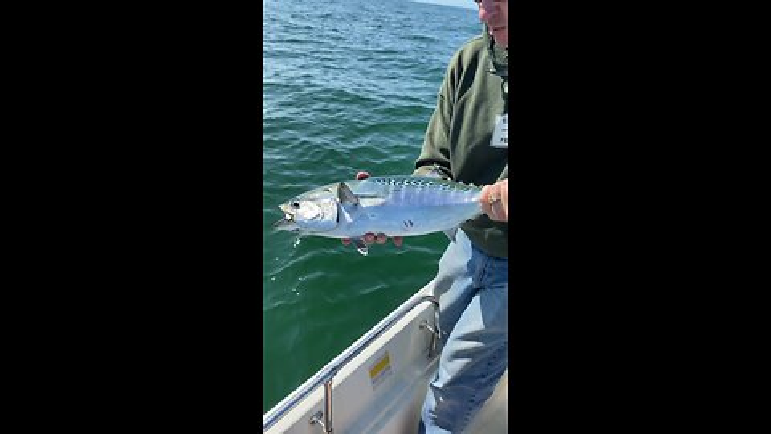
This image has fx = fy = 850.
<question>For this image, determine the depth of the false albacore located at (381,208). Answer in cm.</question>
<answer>226.6 centimeters</answer>
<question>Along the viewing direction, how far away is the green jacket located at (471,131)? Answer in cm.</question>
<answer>241.1 centimeters</answer>
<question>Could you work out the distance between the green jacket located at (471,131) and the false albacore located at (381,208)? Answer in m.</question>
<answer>0.367 meters</answer>
